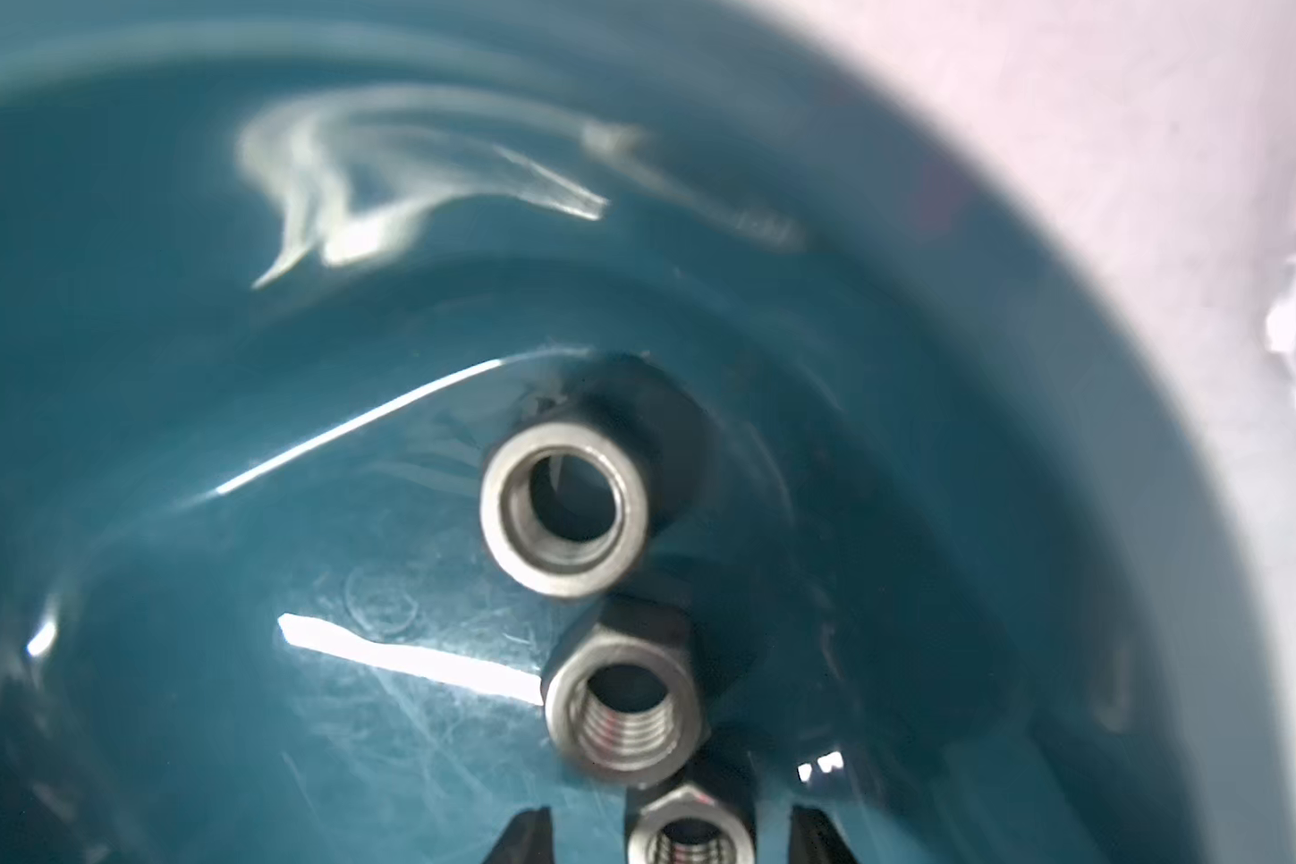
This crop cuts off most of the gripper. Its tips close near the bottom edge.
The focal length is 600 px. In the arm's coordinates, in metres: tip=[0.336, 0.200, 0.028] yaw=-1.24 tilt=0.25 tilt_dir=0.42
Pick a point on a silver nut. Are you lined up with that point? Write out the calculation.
Silver nut: at (690, 857)
Going straight down, the gripper lands at: (682, 836)
Gap right in the image ≈ 0.002 m
Gap up in the image ≈ -0.005 m
Image right, in the arm's axes = (cos(yaw), sin(yaw)) = (cos(-1.24), sin(-1.24)) = (0.325, -0.946)
Image up, in the arm's axes = (-sin(yaw), cos(yaw)) = (0.946, 0.325)
Move = gap right × image right + gap up × image up = 0.002 × (0.325, -0.946) + (-0.005) × (0.946, 0.325) = (-0.004, -0.004) m
New position = tip + move = (0.336, 0.200) + (-0.004, -0.004) = (0.332, 0.196) m
Length of the move = √((-0.004)² + (-0.004)²) = 0.006 m
Lined up (within 0.02 m)? 0.006 < 0.02, so yes
